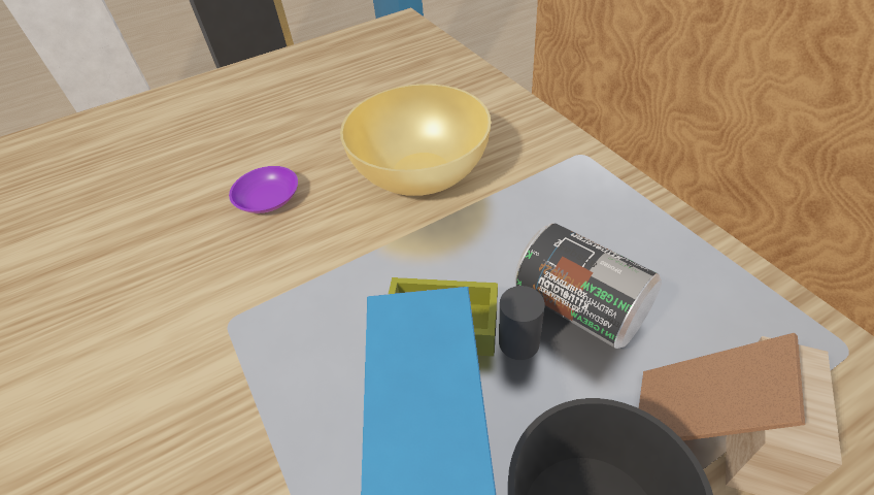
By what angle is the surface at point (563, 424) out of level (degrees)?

about 87°

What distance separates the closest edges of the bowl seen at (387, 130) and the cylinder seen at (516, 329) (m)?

about 0.170 m

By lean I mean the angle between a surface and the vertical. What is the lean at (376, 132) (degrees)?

about 32°

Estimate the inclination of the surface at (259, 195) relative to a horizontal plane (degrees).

about 1°

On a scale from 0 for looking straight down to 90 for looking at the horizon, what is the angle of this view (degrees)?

about 43°

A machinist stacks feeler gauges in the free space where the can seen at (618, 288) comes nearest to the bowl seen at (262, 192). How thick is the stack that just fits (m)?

about 0.294 m

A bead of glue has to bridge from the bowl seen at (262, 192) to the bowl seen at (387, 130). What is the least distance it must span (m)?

about 0.074 m

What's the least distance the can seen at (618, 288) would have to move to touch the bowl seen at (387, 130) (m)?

about 0.127 m

